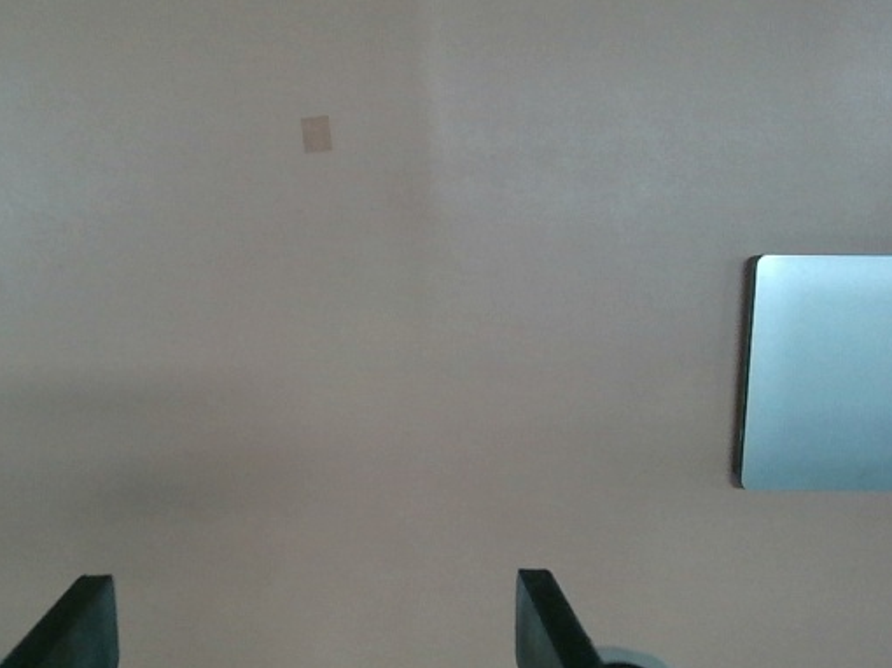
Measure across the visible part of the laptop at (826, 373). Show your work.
Physical size ~ 20.9 cm
Edge pixels: (826, 256), (826, 488)
Size in the image = 488 - 256 = 232 px
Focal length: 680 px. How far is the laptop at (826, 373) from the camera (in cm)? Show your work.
Depth = focal length * physical size / size in the image = 680 * 20.9 / 232 = 61.3 cm
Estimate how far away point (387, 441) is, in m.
0.607
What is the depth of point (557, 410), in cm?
60.3
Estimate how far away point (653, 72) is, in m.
0.571
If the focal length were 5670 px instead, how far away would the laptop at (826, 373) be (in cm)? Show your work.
Depth = focal length * physical size / size in the image = 5670 * 20.9 / 232 = 510.8 cm
